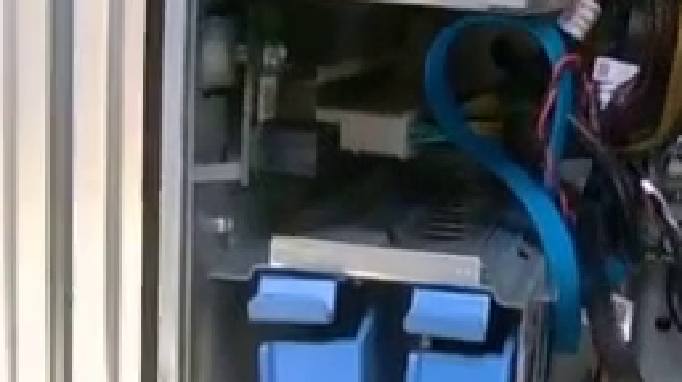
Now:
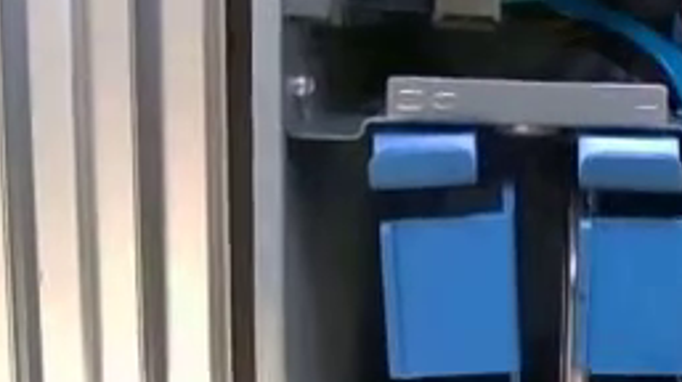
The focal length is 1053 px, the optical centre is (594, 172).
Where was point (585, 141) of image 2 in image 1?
[417, 293]
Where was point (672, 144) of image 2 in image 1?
[483, 301]
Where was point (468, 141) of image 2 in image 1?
[330, 287]
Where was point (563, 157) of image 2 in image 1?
[410, 299]
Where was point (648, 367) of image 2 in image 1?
out of view
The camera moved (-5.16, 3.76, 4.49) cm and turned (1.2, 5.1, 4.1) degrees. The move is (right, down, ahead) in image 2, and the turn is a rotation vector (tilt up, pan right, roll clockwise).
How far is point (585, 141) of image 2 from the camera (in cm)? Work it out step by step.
Same point in image 1: (417, 293)
Lens distortion: small
Corrected for the turn = (417, 293) rotated by (-1.2, -5.1, -4.1) degrees = (329, 334)
Parallax in x = 329 - 585 = -256 px
Pixels from centre = 329 - 594 = -265 px
Depth = (focal length * move right - pixels from centre * move ahead) / parallax = (1053 * (-5.16) - (-265) * 4.49) / (-256) = (-5433.48 - (-1189.85)) / (-256) = -4243.63 / (-256) = 16.6 cm
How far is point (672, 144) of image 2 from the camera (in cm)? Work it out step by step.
Same point in image 1: (483, 301)
Lens distortion: small
Corrected for the turn = (483, 301) rotated by (-1.2, -5.1, -4.1) degrees = (397, 336)
Parallax in x = 397 - 672 = -275 px
Pixels from centre = 397 - 594 = -197 px
Depth = (focal length * move right - pixels from centre * move ahead) / parallax = (1053 * (-5.16) - (-197) * 4.49) / (-275) = (-5433.48 - (-884.53)) / (-275) = -4548.95 / (-275) = 16.5 cm
